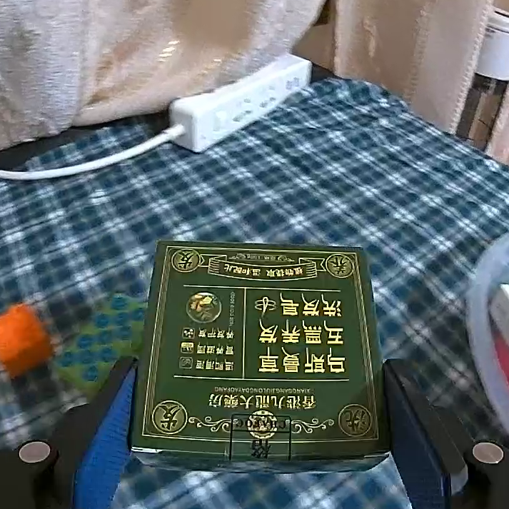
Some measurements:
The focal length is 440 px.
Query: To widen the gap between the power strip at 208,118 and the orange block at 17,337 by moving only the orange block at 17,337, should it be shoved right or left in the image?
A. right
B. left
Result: B
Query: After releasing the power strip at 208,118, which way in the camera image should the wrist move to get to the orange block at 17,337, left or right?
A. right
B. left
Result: B
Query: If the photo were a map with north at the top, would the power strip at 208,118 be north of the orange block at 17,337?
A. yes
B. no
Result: A
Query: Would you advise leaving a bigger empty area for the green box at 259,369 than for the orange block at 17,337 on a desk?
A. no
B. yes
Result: B
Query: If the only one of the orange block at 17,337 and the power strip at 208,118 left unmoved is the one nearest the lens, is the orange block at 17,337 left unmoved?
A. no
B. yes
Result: B
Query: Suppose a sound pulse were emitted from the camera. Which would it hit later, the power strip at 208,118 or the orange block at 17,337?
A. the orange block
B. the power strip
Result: B
